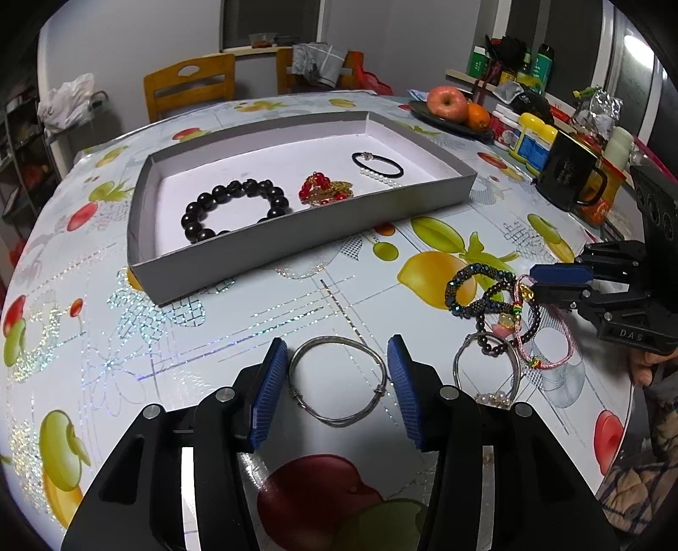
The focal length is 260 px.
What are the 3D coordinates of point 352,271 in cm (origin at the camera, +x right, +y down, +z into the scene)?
(0.8, -0.5, 16.9)

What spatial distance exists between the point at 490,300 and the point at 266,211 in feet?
0.586

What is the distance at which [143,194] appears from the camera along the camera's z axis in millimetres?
174

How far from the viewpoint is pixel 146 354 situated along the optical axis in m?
0.115

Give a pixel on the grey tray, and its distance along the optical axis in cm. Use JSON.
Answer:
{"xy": [144, 221], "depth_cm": 16.2}

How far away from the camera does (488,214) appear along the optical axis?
24.1cm

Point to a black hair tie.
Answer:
(377, 163)

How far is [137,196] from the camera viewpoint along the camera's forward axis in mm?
159

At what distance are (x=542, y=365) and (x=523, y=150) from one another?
0.482 m

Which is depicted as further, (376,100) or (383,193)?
(376,100)

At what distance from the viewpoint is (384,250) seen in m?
0.185

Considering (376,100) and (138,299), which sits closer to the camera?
(138,299)

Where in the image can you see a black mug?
(568, 174)

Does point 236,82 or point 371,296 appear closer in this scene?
point 371,296

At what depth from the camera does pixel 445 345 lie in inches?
5.48

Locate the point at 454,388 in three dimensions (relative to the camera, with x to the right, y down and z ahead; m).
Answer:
(0.039, 0.037, 0.077)

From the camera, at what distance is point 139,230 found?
0.145m

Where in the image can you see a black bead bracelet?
[237,208]

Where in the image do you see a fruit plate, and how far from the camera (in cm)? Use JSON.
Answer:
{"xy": [440, 121], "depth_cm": 41.2}

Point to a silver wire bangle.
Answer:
(339, 382)

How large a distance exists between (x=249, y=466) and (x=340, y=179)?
24.0 cm

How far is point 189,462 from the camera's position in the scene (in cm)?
8.5

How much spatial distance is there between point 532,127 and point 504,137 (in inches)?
3.37
